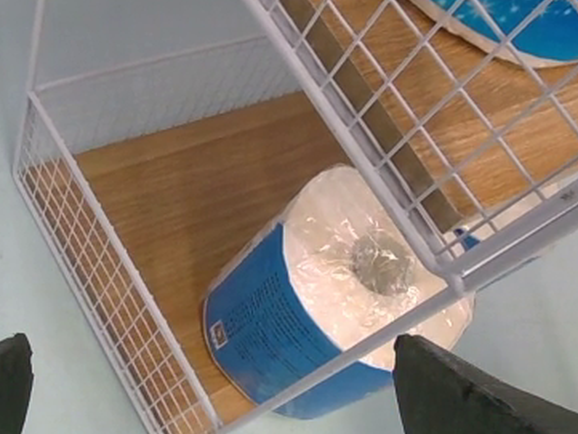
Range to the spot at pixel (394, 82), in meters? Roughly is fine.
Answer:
0.16 meters
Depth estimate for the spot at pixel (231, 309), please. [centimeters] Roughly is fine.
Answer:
33 centimeters
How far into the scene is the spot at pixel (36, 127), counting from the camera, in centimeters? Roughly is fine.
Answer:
35 centimeters
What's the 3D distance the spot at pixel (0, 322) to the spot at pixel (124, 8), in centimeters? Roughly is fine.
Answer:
26 centimeters
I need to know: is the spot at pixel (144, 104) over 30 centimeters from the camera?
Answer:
yes
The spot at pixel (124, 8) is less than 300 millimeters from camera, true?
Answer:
no
